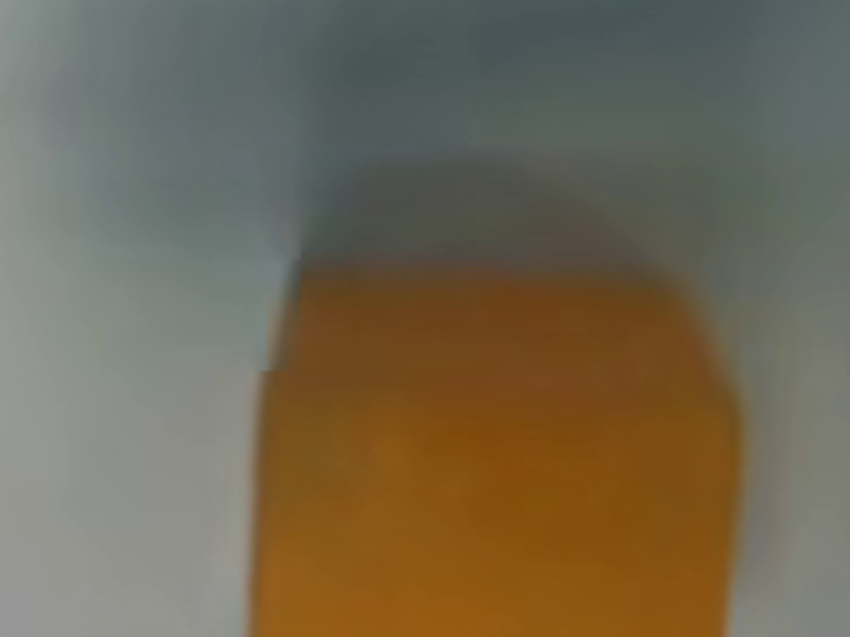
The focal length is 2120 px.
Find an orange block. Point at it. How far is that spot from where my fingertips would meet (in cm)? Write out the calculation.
Where the fingertips would meet: pixel (576, 625), depth ≈ 12.0 cm
Orange block: pixel (491, 544), depth ≈ 17.0 cm
Forward = object depth - fingertip depth = 17.0 - 12.0 = 5.0 cm
Right of the fingertips ≈ -0.6 cm
Down from the fingertips ≈ 0.6 cm
Distance = sqrt(forward^2 + right^2 + down^2) = sqrt(5.0^2 + (-0.6)^2 + 0.6^2) = 5.1 cm
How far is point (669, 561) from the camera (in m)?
0.171
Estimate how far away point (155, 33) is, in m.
0.201
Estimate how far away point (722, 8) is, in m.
0.205
